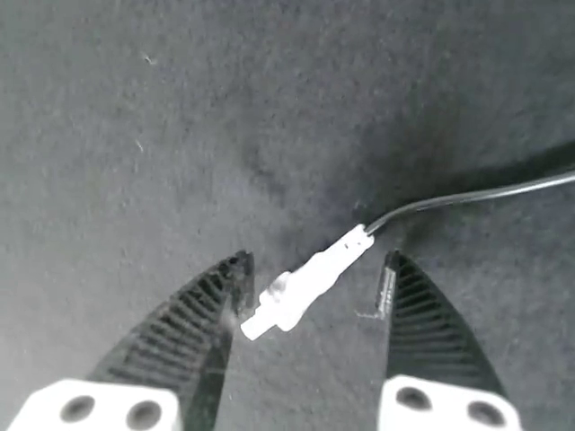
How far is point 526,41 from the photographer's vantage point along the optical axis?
9.2 cm

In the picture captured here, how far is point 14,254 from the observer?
24.1 cm

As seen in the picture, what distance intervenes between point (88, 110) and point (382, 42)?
0.391 feet

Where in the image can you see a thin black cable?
[468, 196]

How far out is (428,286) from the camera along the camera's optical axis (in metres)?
0.106

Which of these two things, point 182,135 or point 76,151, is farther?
point 76,151

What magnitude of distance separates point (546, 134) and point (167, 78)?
114 mm

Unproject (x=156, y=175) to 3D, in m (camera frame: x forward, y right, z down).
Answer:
(0.162, -0.050, -0.013)

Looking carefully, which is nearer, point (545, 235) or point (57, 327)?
point (545, 235)

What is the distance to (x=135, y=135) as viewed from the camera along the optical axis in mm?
158

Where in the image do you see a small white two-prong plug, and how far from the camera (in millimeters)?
(305, 287), 132 millimeters

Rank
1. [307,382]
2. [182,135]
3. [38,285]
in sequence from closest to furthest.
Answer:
[182,135]
[307,382]
[38,285]

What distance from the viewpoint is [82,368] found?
0.868 feet

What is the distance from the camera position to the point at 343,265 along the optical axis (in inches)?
5.25

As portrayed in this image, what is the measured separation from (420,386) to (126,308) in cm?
17.2

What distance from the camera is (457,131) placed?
10.6 cm

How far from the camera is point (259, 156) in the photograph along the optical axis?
0.450 ft

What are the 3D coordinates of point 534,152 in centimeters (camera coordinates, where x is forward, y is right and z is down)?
(10.0, 6.2, -1.4)

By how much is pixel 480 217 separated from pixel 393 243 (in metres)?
0.026
